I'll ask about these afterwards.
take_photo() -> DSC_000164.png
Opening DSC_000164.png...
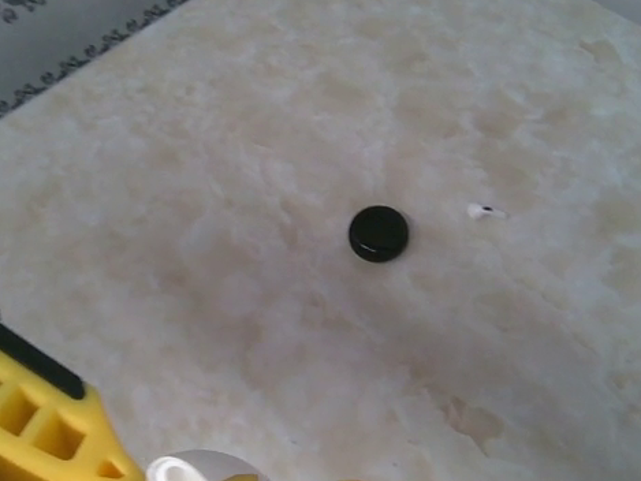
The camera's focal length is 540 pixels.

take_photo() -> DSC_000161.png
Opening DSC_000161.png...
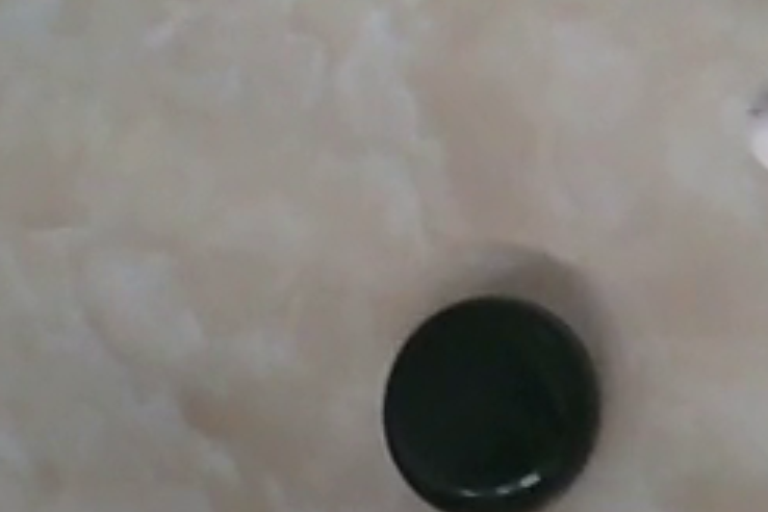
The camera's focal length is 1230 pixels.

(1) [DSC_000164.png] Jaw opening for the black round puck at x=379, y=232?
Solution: I'd put it at 0.048 m.
